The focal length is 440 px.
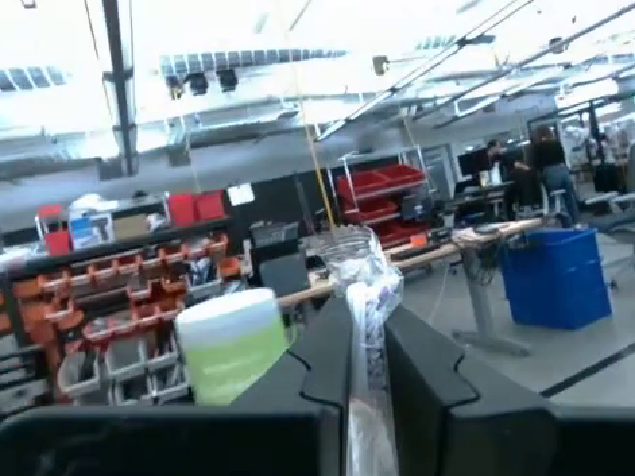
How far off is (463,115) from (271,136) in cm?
234.2

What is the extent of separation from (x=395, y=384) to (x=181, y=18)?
3.928 metres

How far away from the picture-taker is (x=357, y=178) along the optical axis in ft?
16.649

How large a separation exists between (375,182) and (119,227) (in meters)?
3.508

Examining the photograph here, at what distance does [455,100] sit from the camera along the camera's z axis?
5.291 metres

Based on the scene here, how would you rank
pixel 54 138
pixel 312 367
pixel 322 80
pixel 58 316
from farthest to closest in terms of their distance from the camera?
1. pixel 322 80
2. pixel 54 138
3. pixel 58 316
4. pixel 312 367

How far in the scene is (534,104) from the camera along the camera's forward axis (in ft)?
17.475

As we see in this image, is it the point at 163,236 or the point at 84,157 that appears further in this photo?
the point at 84,157

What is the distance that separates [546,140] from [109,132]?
173.84 inches

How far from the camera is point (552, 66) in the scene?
16.983 ft

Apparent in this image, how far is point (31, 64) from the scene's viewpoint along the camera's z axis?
3.317m

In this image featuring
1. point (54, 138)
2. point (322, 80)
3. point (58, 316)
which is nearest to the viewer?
point (58, 316)

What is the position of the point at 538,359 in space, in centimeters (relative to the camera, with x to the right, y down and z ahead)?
(128.1, 70.3, 251.5)

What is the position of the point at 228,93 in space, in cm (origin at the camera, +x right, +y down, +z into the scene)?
(-95.3, -154.3, 467.5)

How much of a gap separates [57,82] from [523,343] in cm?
402.1

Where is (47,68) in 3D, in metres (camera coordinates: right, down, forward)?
(-2.116, -1.333, 3.402)

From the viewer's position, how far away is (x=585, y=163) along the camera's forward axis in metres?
4.700

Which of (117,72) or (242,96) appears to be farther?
(242,96)

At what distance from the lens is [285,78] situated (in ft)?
15.463

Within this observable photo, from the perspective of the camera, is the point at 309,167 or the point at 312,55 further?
the point at 309,167

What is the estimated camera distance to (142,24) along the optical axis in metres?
3.375

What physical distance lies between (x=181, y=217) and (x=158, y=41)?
2239 millimetres

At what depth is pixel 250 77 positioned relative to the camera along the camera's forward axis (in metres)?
4.559
